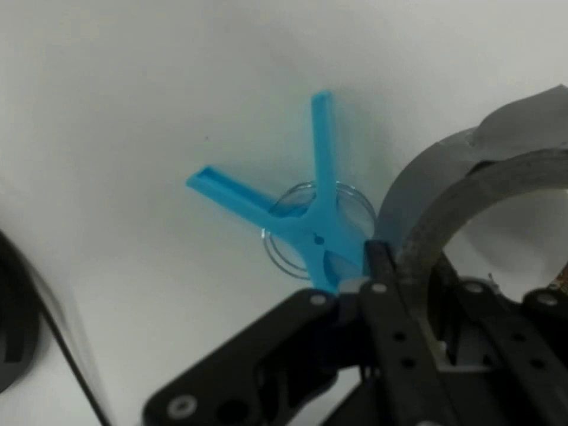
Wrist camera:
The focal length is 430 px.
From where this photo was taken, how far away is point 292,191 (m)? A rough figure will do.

0.22

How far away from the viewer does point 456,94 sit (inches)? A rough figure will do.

8

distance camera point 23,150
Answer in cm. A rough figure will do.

24

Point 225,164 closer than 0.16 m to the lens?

No.

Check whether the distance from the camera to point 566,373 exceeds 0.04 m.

Yes.

